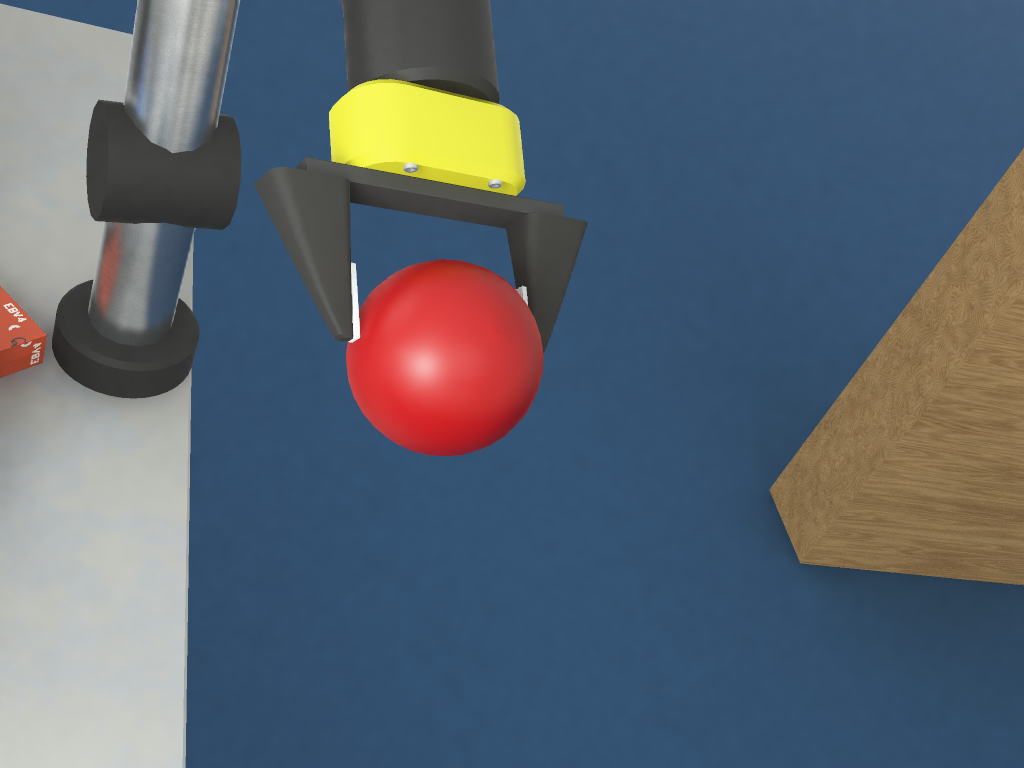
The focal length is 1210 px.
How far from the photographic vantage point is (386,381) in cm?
38.4

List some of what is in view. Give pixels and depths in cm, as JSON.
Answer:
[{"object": "ball", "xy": [445, 358], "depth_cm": 37.8}]

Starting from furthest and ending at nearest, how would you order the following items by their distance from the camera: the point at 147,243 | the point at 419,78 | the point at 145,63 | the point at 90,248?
the point at 90,248 > the point at 147,243 > the point at 145,63 > the point at 419,78

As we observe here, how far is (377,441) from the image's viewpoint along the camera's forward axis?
197.7 centimetres

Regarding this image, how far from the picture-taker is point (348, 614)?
170.9 cm

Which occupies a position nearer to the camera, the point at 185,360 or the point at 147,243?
the point at 147,243

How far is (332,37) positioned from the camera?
114.47 inches

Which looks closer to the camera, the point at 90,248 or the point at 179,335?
the point at 179,335

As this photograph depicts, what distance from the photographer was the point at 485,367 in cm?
38.1

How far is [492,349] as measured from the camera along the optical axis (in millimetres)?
382

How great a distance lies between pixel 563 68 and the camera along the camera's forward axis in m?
3.246

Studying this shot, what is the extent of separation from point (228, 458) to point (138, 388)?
3.335ft

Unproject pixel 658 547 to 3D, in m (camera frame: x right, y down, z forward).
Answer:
(0.247, 0.275, 2.037)

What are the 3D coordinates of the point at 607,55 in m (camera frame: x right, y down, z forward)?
(0.269, -0.926, 3.410)

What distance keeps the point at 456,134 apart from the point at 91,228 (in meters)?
0.636

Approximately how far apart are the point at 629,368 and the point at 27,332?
1650mm

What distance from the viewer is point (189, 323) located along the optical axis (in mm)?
874

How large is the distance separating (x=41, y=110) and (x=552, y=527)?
1145 mm
